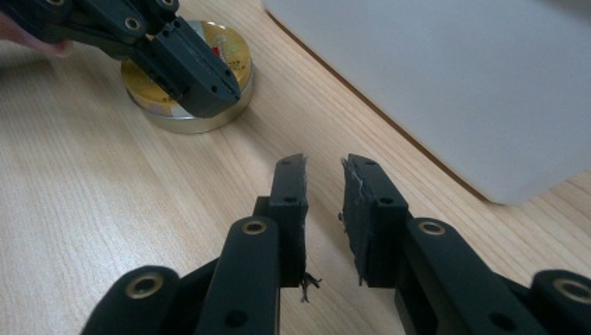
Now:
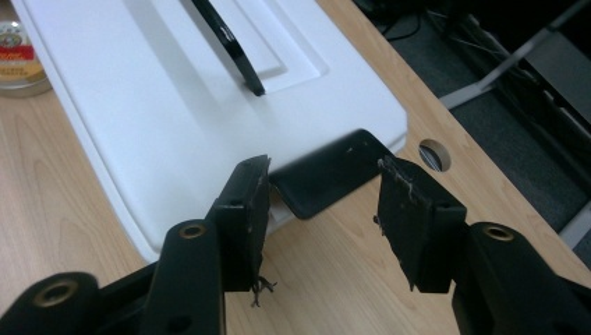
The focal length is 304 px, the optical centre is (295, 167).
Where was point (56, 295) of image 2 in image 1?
on the gripper
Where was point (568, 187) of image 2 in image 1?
out of view
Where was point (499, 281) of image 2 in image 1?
on the gripper
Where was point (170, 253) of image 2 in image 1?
on the gripper
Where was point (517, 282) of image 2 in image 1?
on the gripper
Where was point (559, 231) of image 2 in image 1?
out of view
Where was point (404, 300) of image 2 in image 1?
out of view
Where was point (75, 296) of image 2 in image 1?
on the gripper
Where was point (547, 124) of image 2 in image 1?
out of view
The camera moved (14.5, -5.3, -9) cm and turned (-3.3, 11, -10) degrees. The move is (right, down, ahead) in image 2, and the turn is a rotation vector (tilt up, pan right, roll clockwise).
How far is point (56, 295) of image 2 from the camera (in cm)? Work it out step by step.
Same point in image 1: it moves with the camera, so can't triangulate
Estimated depth ≈ 5.2 cm
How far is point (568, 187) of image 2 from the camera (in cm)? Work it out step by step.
Same point in image 1: out of view, so can't triangulate
Estimated depth ≈ 139.9 cm
